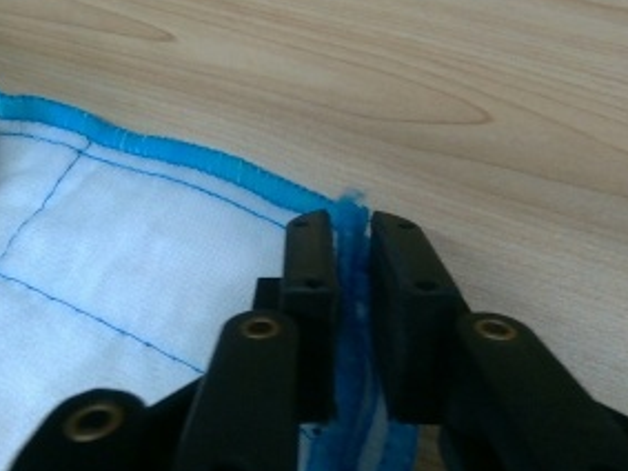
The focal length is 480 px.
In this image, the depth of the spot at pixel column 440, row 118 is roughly 13.0 cm.
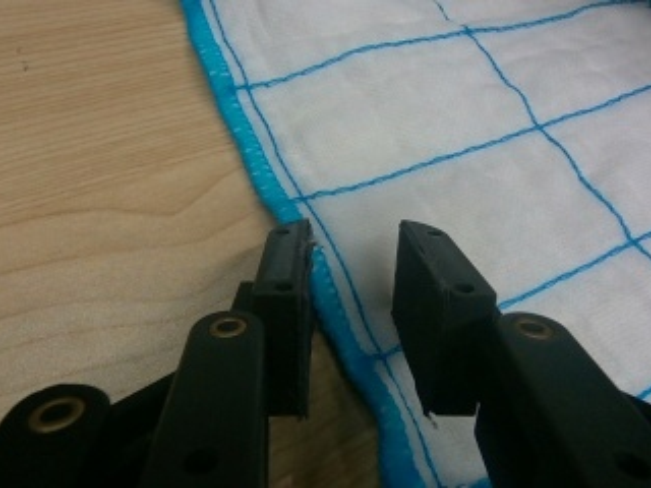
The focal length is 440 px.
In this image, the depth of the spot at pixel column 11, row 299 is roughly 10.3 cm.
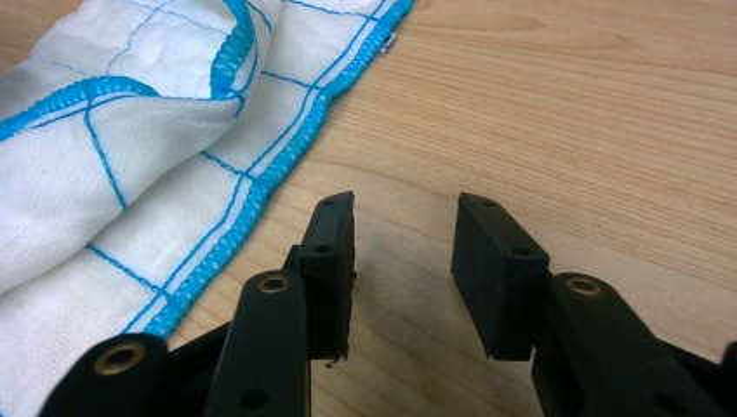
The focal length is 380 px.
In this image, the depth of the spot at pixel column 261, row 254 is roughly 12.0 cm.
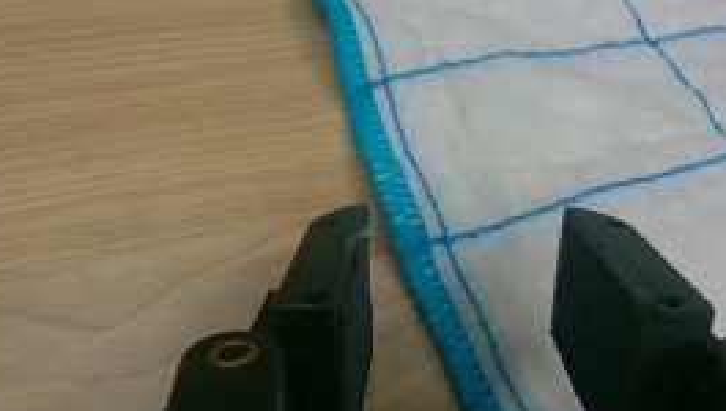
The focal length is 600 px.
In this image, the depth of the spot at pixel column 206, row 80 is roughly 14.8 cm.
